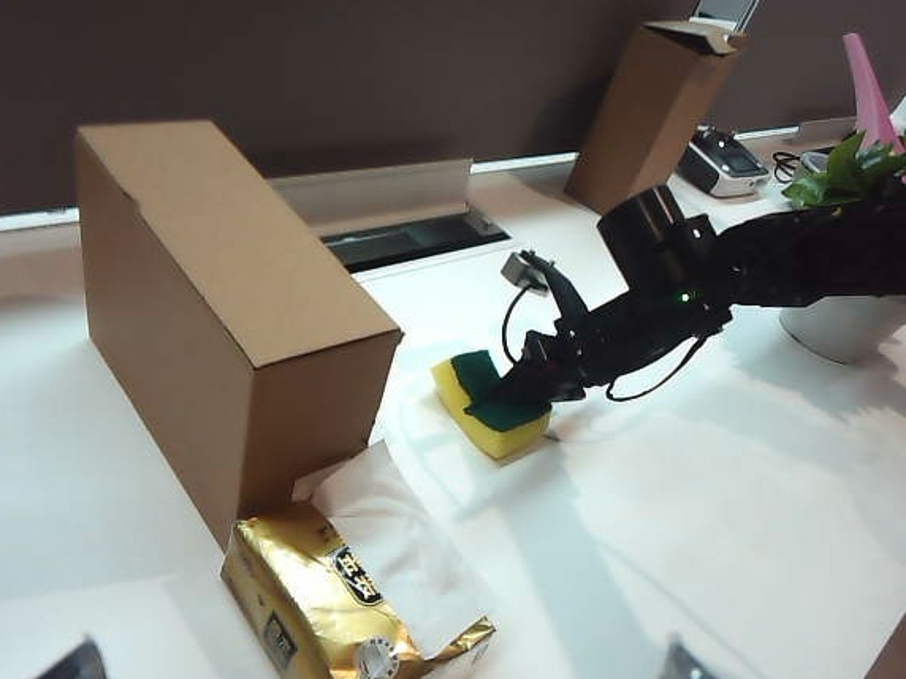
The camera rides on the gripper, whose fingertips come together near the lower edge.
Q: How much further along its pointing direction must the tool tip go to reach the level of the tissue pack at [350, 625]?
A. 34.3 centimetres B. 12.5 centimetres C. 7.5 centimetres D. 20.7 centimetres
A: D
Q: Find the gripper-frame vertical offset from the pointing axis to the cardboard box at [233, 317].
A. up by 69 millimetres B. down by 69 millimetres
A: B
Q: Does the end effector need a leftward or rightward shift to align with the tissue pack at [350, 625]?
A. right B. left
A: B
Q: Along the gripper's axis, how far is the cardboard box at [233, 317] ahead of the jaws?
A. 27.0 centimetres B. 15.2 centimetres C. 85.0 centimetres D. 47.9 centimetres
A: A
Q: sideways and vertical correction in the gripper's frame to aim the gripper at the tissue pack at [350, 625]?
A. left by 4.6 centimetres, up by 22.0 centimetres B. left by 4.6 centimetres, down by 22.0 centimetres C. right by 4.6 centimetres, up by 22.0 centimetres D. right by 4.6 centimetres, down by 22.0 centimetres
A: B
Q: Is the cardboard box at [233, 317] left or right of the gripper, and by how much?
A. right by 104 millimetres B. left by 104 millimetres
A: B
